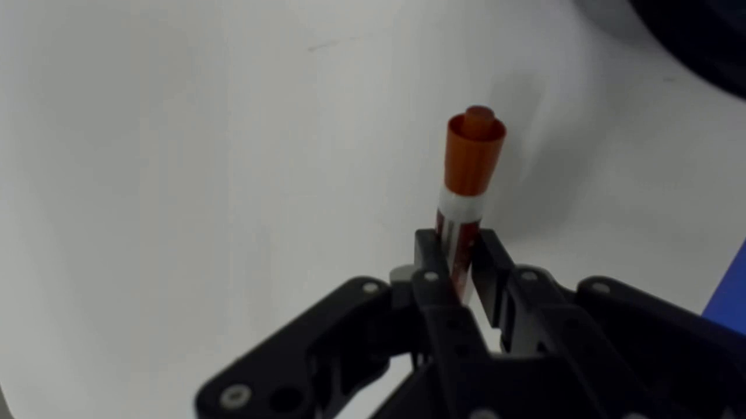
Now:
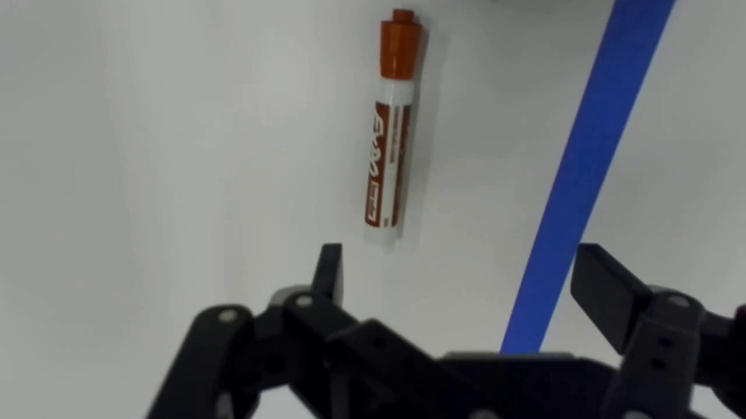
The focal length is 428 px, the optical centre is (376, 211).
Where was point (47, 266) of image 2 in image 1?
[131, 312]
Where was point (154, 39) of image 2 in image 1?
[266, 104]
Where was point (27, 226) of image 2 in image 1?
[117, 273]
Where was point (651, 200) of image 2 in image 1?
out of view
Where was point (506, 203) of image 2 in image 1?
hidden
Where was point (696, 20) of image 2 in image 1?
out of view
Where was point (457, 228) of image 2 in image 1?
hidden
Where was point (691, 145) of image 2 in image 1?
out of view
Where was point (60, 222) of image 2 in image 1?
[149, 272]
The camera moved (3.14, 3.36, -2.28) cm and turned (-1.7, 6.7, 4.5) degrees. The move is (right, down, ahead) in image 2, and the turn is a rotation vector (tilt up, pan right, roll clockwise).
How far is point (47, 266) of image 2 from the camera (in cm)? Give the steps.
Same point in image 1: (131, 312)
Lens distortion: small
With the camera's turn undone = (131, 312) rotated by (1.7, -6.7, -4.5) degrees = (71, 328)
Parallax in y = 328 − 266 = 62 px
Pixels from centre = 328 − 211 = 117 px
Depth = (focal length × move down − pixels from centre × move ahead) / parallax = (428 × 3.36 − 117 × (-2.28)) / 62 = (1438.08 − (-266.76)) / 62 = 1704.84 / 62 = 27.5 cm
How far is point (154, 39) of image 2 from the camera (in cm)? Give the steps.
Same point in image 1: (266, 104)
Lens distortion: small
With the camera's turn undone = (266, 104) rotated by (1.7, -6.7, -4.5) degrees = (201, 97)
Parallax in y = 97 − 39 = 58 px
Pixels from centre = 97 − 211 = -114 px
Depth = (focal length × move down − pixels from centre × move ahead) / parallax = (428 × 3.36 − (-114) × (-2.28)) / 58 = (1438.08 − 259.92) / 58 = 1178.16 / 58 = 20.3 cm
